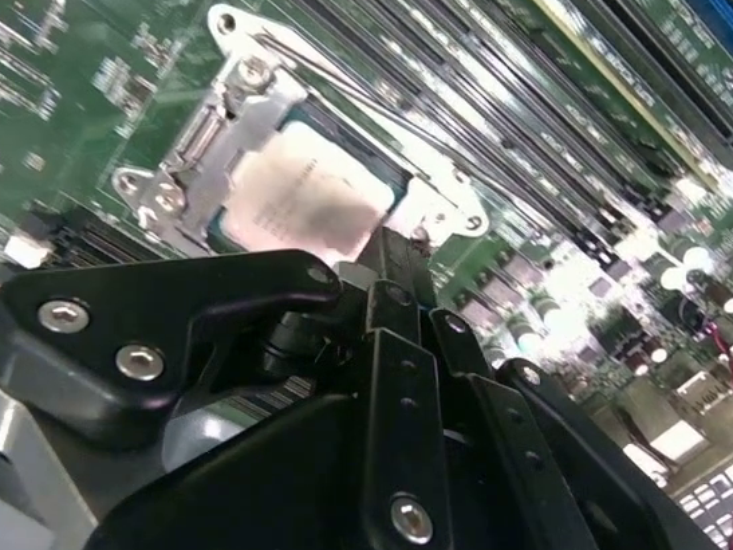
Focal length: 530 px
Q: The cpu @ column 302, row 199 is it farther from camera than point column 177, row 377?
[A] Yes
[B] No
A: [A] Yes
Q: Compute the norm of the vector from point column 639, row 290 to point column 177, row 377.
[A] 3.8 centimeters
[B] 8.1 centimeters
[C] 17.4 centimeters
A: [C] 17.4 centimeters
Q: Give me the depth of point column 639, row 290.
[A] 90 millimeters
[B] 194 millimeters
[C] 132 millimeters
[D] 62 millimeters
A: [B] 194 millimeters
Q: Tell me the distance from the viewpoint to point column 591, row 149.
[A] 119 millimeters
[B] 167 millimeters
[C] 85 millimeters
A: [B] 167 millimeters
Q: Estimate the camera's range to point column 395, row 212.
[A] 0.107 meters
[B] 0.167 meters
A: [B] 0.167 meters
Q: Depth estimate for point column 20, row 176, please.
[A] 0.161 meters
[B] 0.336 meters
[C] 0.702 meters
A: [A] 0.161 meters
